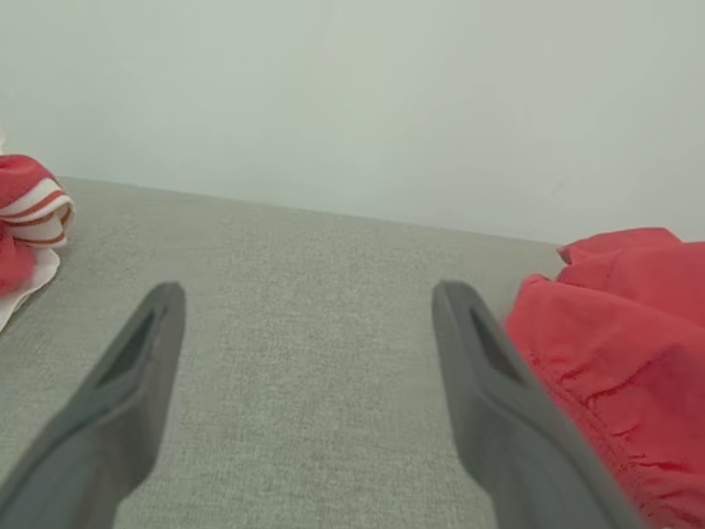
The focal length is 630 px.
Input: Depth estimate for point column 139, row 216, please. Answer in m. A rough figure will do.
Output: Approximately 0.42 metres.
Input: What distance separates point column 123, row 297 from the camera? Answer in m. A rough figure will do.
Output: Approximately 0.33 metres.
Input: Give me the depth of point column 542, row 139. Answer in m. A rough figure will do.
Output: Approximately 0.65 metres.
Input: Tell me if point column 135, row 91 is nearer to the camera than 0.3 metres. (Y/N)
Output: N.
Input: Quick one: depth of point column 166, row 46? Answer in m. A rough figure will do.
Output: Approximately 0.59 metres.
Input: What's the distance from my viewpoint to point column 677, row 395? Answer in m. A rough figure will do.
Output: Approximately 0.25 metres.
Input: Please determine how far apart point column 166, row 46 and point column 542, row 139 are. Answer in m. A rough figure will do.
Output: Approximately 0.38 metres.
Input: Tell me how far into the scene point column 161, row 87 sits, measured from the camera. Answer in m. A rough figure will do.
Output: Approximately 0.61 metres.
